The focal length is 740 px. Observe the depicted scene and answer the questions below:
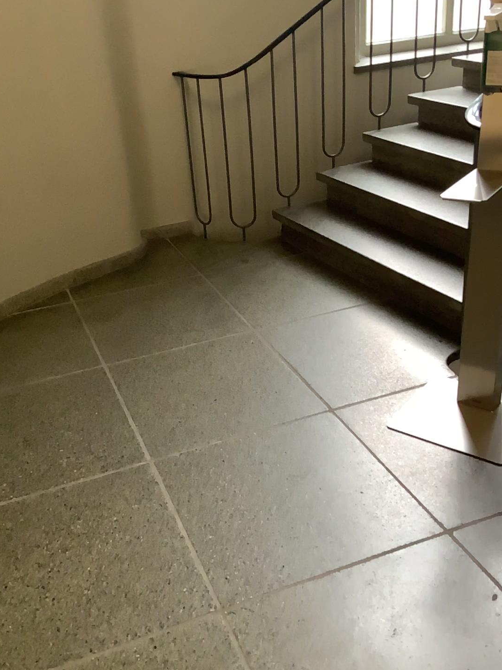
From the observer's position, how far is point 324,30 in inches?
168

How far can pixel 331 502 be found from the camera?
222 centimetres

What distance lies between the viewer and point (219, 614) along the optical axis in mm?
1861

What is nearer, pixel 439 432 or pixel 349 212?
pixel 439 432

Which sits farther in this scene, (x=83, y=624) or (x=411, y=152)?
(x=411, y=152)

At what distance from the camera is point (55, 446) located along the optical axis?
8.40ft

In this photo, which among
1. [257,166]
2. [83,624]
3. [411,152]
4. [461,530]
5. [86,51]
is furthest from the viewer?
[257,166]

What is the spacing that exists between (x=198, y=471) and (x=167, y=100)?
247 centimetres

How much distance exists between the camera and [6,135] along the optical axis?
132 inches

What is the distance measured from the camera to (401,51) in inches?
174

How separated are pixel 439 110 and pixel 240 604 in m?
3.23

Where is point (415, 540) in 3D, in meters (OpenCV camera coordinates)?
(0.45, 0.57, 2.06)

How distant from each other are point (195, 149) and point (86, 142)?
775 mm

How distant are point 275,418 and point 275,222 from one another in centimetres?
209

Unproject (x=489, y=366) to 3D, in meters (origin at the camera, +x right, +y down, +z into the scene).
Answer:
(0.82, 0.11, 2.60)

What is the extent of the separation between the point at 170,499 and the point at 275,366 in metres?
0.86

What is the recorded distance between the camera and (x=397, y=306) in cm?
341

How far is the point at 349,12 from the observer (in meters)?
4.42

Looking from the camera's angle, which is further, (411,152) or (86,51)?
(411,152)

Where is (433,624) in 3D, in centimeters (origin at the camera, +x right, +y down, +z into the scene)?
(44, 70, 180)

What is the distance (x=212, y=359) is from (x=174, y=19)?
6.61 ft

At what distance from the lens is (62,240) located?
3746mm

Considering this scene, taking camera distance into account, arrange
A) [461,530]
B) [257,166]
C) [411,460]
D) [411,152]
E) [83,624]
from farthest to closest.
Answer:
[257,166], [411,152], [411,460], [461,530], [83,624]
